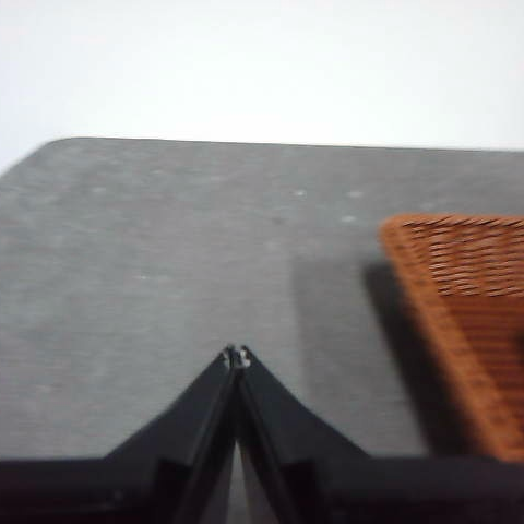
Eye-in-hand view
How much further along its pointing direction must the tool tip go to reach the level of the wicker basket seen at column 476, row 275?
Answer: About 0.243 m
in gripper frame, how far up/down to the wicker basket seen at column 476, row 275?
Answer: 0.073 m down
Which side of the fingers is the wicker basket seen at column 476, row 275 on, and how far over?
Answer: 0.186 m to the right
